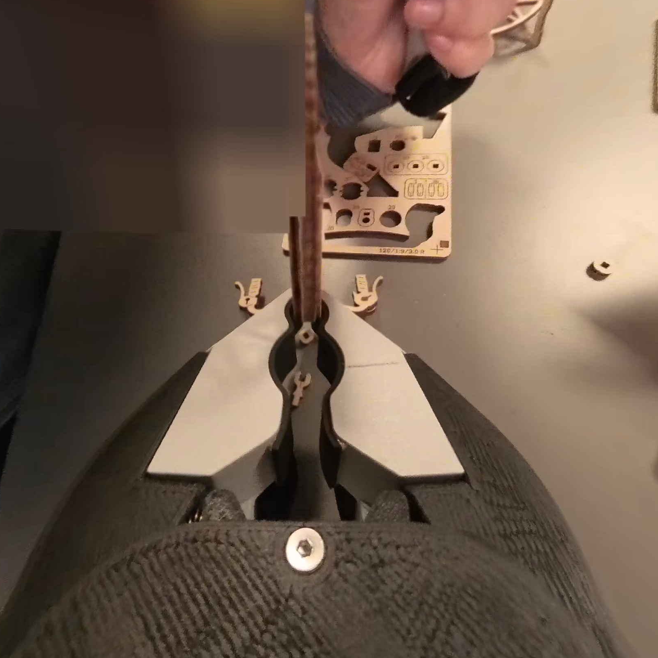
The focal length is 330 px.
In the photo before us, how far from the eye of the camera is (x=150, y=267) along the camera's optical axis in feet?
0.631

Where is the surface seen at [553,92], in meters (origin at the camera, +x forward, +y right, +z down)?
(0.209, 0.137, -0.146)

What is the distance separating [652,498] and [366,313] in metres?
0.125

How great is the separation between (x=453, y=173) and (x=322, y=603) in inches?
8.21

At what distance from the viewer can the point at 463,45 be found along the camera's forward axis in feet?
0.479

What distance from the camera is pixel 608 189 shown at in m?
0.179

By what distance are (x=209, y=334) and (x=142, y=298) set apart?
0.167 feet

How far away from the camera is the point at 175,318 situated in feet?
0.582

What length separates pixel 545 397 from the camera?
0.145 metres

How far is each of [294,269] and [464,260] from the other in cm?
11.1

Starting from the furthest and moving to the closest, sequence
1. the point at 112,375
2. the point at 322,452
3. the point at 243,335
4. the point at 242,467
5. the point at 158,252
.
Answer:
1. the point at 158,252
2. the point at 112,375
3. the point at 322,452
4. the point at 243,335
5. the point at 242,467

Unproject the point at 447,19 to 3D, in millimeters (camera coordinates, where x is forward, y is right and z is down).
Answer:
(133, 47, -125)

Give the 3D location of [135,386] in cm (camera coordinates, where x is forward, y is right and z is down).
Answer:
(16.5, -10.1, 2.9)

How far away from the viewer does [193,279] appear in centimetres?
18.5

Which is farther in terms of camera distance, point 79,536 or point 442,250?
point 442,250

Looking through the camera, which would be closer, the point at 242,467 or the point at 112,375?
the point at 242,467

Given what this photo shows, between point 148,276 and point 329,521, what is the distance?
16.3cm

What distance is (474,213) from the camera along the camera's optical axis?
0.598ft

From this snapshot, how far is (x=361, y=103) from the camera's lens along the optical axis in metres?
0.188

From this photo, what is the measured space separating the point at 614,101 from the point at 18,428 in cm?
37.9

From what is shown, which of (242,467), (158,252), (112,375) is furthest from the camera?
(158,252)

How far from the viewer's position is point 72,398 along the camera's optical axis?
166 mm

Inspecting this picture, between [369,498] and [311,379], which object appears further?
[311,379]
